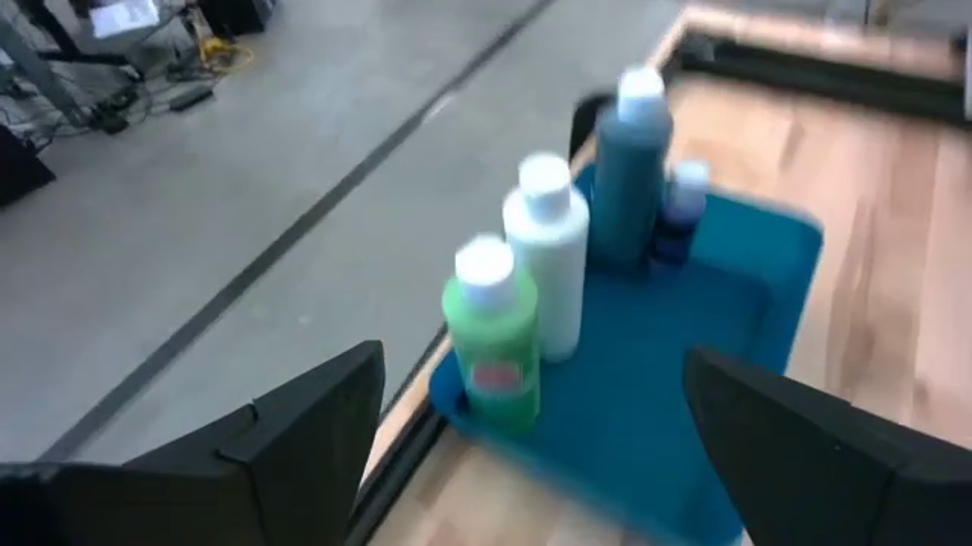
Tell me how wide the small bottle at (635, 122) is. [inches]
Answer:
2 in
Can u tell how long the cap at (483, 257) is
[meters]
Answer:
0.04 m
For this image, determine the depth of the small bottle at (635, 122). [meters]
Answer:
0.31 m
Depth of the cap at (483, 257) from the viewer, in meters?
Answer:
0.23 m
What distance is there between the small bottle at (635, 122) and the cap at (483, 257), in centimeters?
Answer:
16 cm
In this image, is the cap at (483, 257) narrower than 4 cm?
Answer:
Yes
